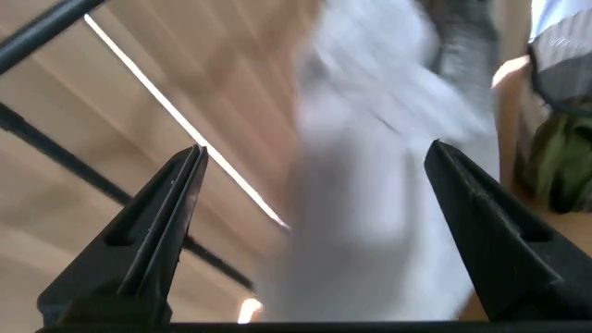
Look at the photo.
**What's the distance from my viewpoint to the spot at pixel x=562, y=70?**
83.9 cm.

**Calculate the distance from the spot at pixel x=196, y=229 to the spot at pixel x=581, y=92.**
115.0 cm.

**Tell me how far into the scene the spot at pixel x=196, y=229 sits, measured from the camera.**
79.1 cm.

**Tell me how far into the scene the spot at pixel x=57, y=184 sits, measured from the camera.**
54.4 cm.

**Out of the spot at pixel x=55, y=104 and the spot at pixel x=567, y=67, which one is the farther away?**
The spot at pixel x=567, y=67.

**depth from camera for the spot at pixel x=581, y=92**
85.4 cm.

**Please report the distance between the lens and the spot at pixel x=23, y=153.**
49.7 cm.

